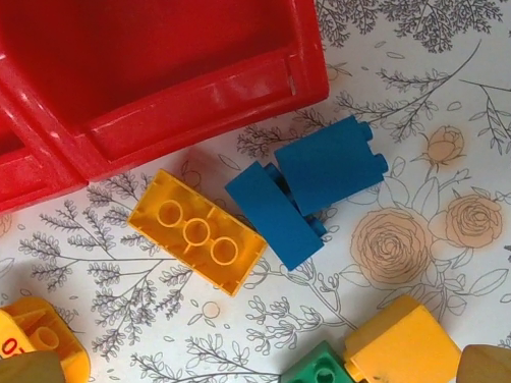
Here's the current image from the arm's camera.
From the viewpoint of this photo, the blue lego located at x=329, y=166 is 17.2 centimeters away.
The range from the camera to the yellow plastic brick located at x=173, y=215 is 19.3 centimeters.
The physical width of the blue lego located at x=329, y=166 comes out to 3.8 centimeters.
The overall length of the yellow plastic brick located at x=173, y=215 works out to 6.3 centimeters.
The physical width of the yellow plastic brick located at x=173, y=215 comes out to 3.1 centimeters.
